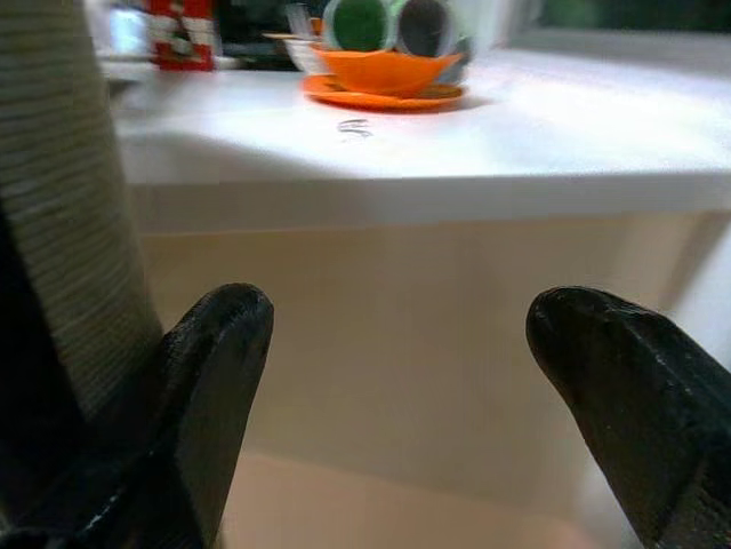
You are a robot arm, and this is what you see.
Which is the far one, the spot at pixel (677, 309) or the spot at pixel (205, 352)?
spot at pixel (677, 309)
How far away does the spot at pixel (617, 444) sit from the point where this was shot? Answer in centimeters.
7.5
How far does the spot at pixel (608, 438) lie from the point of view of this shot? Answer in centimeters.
7.7
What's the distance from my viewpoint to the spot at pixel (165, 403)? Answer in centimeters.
6.1
